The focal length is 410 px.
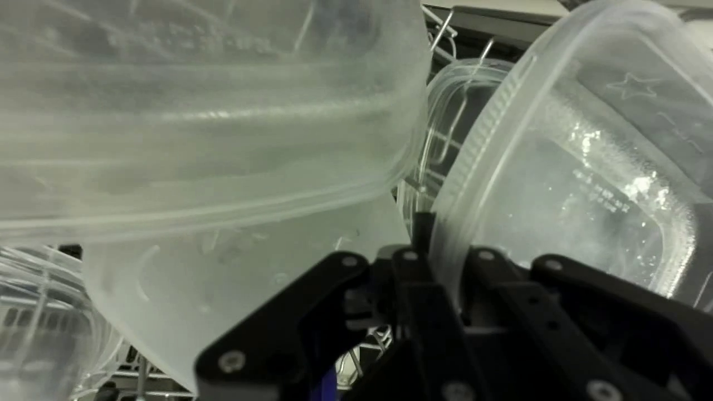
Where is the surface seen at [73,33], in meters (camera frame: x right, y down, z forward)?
(-0.083, -0.049, 0.119)

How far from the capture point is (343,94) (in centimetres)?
14.8

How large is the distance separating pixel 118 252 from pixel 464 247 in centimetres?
13.7

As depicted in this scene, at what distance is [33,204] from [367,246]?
135 millimetres

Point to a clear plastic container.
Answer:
(601, 184)

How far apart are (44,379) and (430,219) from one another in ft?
0.69

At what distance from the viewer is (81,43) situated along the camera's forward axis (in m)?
0.12

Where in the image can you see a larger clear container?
[195, 111]

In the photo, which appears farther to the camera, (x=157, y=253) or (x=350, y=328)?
(x=157, y=253)

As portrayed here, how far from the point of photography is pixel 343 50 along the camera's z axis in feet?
0.48

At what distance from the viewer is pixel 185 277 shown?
0.18 m

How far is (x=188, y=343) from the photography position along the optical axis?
0.638 ft

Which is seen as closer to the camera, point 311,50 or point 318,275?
point 318,275

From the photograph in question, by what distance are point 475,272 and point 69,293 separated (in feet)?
0.66

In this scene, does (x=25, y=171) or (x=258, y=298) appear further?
(x=258, y=298)

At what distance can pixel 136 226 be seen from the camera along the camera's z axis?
15.2 centimetres

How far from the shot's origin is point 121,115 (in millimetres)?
124

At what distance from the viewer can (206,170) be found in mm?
151

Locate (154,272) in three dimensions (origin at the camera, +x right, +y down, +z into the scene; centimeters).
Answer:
(-8.8, 3.1, 17.6)

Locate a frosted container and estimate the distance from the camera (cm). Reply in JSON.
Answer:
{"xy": [222, 289], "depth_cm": 18.9}
